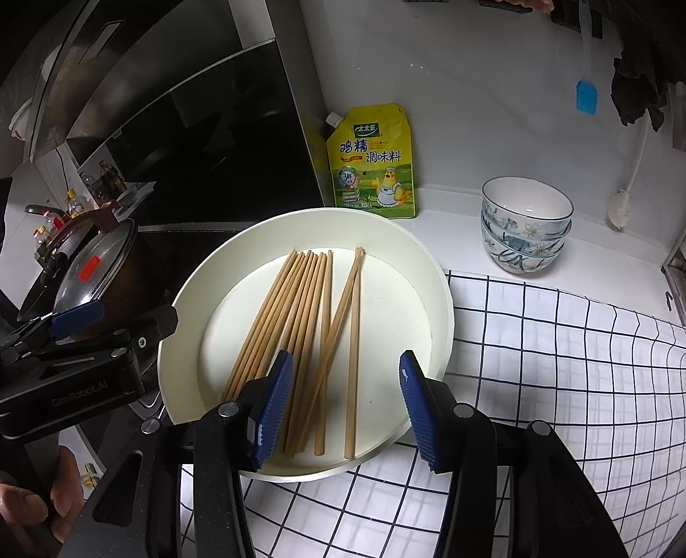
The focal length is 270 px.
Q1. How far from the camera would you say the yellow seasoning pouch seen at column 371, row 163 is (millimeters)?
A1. about 374 millimeters

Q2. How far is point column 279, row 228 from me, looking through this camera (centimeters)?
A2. about 33.6 centimeters

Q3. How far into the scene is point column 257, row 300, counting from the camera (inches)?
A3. about 12.6 inches

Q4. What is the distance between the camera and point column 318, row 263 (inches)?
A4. about 13.3 inches

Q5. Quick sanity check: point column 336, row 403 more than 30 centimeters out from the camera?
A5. no

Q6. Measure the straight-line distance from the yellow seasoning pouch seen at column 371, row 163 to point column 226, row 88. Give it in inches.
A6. about 9.3 inches

